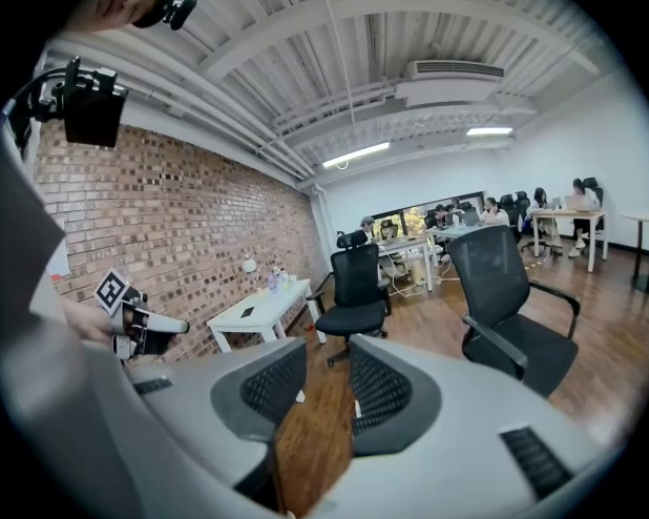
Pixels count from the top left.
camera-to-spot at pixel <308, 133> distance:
2.07 m
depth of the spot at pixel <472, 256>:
0.58 m
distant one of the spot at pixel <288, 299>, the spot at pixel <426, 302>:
The spot at pixel <426, 302>
